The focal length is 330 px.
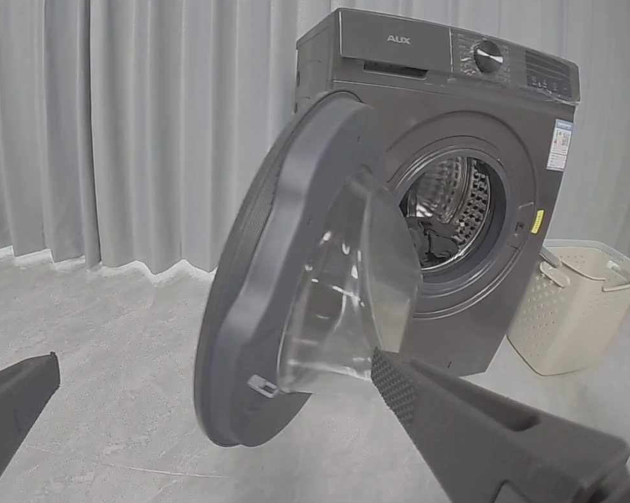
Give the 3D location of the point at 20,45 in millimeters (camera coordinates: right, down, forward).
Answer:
(-924, -663, 661)

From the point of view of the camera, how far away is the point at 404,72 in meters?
0.549

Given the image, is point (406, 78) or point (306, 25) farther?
point (306, 25)

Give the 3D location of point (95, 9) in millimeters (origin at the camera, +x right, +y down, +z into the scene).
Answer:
(-618, -728, 677)

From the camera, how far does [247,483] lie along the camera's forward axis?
1.979ft

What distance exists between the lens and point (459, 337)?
0.873 meters

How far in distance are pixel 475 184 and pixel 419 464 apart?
2.098ft

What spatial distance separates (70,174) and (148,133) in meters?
0.339

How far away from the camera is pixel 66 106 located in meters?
0.810

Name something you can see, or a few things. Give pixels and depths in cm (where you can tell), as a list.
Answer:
- open door (291, 277): 27.9 cm
- machine (478, 123): 62.8 cm
- basket (574, 303)

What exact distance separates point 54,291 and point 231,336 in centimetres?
106.4

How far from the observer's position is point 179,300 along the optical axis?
1.068 m

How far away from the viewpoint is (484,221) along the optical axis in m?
0.805

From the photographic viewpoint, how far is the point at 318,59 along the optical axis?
0.604 meters

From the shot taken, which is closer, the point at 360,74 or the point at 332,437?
the point at 360,74

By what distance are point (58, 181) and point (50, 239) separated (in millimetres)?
237

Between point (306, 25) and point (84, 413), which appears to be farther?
point (306, 25)

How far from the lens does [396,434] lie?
0.781 m
